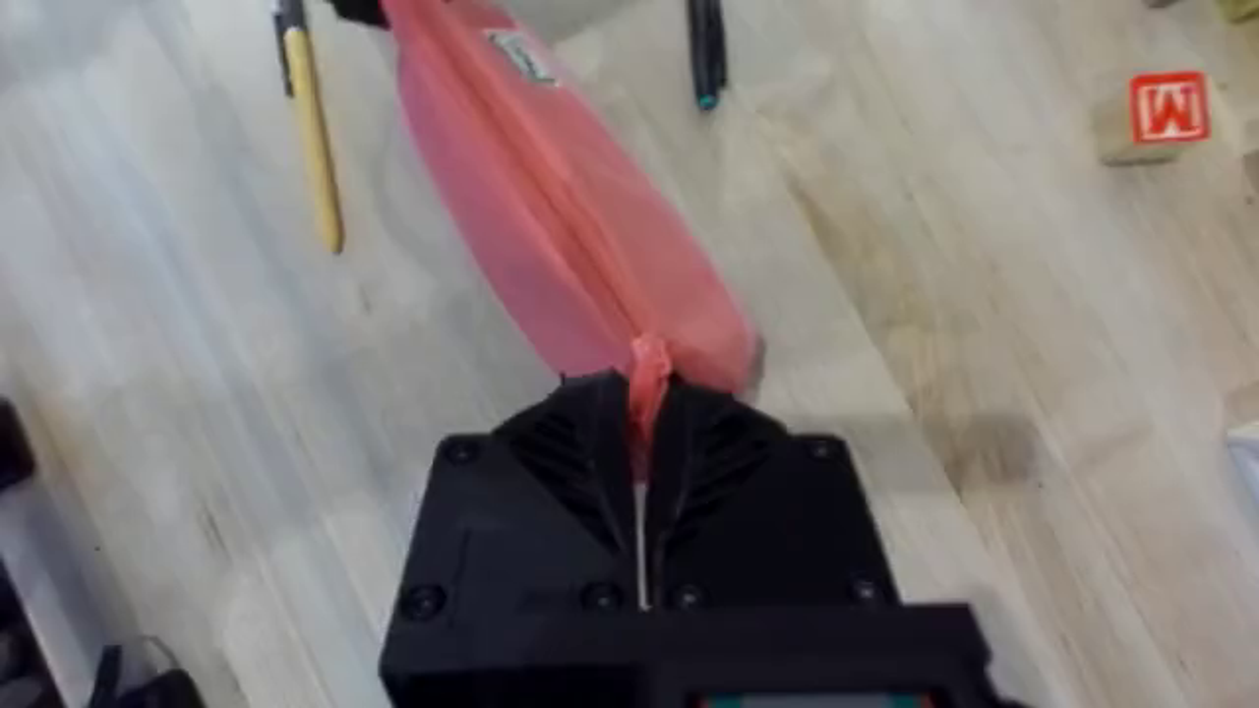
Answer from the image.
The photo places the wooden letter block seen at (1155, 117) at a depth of 0.301 m.
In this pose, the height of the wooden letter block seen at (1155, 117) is 0.030 m.
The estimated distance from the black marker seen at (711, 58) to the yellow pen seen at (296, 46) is 0.208 m.
